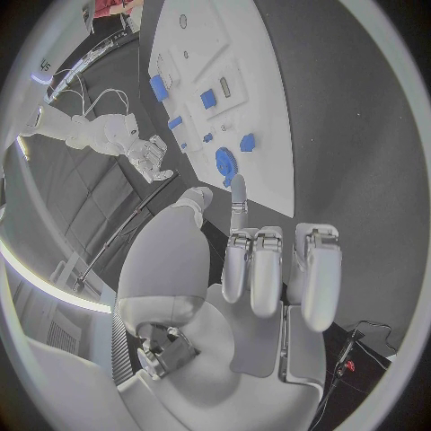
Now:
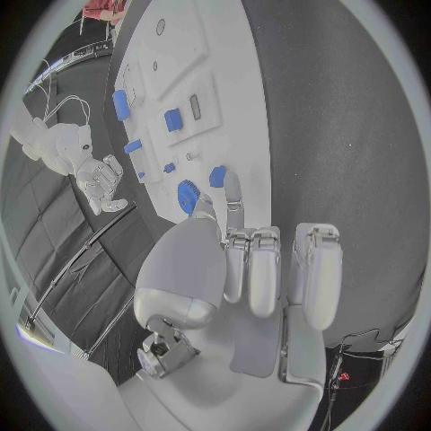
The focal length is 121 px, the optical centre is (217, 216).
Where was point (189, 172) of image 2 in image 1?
[225, 140]
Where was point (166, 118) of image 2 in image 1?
[202, 97]
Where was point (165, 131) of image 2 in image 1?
[202, 108]
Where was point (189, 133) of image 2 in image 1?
[222, 108]
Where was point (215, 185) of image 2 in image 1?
[245, 150]
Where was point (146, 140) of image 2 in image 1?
[186, 116]
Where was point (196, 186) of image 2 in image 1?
[230, 151]
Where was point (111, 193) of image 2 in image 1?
[159, 166]
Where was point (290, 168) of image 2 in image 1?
[306, 135]
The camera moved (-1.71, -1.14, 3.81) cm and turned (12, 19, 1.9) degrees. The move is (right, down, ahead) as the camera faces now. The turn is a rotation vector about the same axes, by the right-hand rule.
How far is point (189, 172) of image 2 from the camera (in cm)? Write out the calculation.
Same point in image 1: (225, 140)
Lens distortion: too large to triangulate
Depth by eye ≈ 20.2 cm
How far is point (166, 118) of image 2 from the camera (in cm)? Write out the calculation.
Same point in image 1: (202, 97)
Lens distortion: too large to triangulate
Depth by eye ≈ 13.3 cm
